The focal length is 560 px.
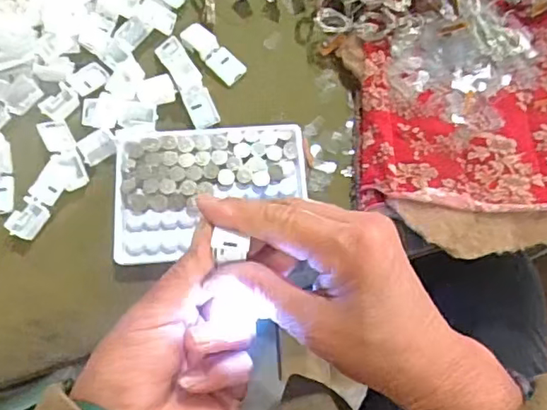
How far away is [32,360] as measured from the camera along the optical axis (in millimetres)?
354

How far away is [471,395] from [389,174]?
0.16 m

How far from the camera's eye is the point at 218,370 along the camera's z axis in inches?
10.74

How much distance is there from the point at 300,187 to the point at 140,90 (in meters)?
0.14

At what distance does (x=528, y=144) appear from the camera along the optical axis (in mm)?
385

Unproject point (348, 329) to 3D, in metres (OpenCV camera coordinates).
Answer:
(0.035, 0.058, 0.259)

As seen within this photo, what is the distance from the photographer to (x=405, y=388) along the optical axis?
263 mm

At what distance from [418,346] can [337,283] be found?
51mm

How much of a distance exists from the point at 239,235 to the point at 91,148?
0.572 ft

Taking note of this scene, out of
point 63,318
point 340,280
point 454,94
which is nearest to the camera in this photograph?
point 340,280

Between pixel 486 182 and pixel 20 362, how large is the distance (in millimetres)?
329

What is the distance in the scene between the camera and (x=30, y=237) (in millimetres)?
378

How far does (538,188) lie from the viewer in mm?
373

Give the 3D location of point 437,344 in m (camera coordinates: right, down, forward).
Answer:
(0.079, 0.067, 0.268)

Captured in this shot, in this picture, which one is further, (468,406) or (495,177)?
(495,177)

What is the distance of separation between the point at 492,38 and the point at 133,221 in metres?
0.28

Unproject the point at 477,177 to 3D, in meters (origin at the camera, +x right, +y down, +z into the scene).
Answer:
(0.140, -0.019, 0.381)

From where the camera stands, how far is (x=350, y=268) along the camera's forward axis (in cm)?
25.4

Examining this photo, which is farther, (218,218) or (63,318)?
(63,318)

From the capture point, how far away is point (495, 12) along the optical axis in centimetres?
41.5

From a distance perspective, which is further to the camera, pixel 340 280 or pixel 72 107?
pixel 72 107

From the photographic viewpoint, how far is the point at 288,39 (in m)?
0.43

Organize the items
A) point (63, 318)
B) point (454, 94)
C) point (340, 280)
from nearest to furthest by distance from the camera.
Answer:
point (340, 280) → point (63, 318) → point (454, 94)
